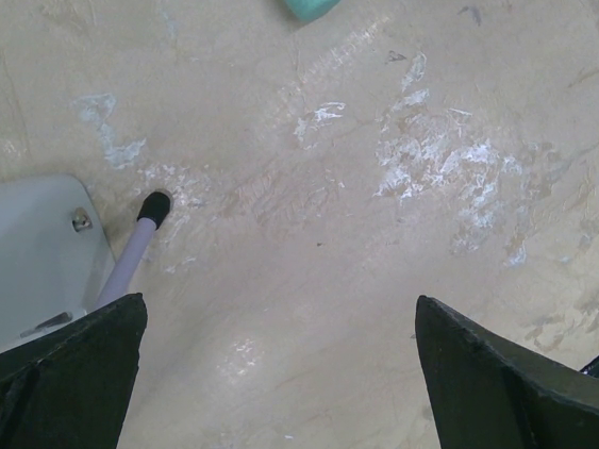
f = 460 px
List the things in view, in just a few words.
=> Gripper fingers, grey panel, purple rod, teal object, worn surface
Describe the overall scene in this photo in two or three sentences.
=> The camera looks down at a worn, beige-grey surface with pale, scuffed patches. Two dark gripper fingers reach in from the bottom corners, and a light grey panel sits at the left with a purple rod with a black tip beside it. Part of a teal object shows at the top edge.
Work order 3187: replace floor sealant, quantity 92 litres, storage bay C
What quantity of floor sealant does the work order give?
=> The work order gives 92 litres of floor sealant.
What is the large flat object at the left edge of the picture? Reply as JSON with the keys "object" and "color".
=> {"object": "flat panel with a rounded corner", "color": "light grey"}
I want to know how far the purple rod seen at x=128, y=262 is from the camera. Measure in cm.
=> Roughly 30.6 centimetres
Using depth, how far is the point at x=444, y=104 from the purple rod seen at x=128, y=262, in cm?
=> Roughly 26.8 centimetres
